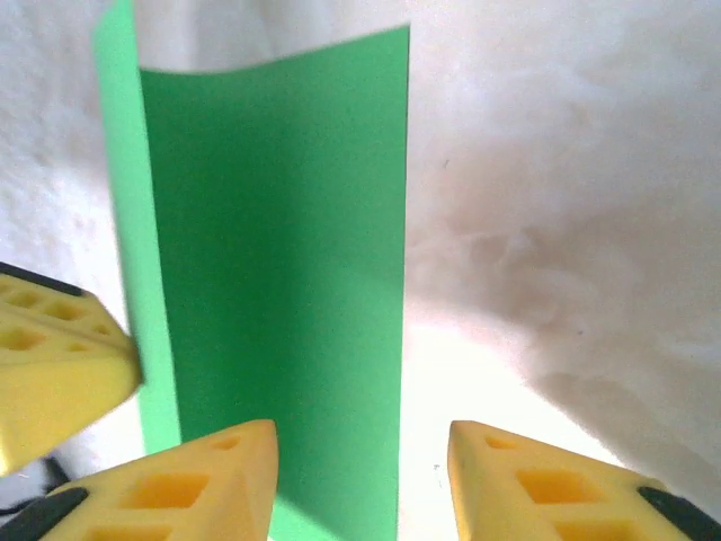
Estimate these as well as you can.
Prompt: In image space from the wrist cam, does the gripper go up or down toward the green sheet located at (x=261, y=230)?
Response: up

Prompt: What distance along the pointing axis separates the jaws from the green sheet located at (x=261, y=230)? Roughly is fine.
Response: 3 inches

Prompt: Left or right: where is the green sheet located at (x=261, y=230) relative to the jaws?
Response: left

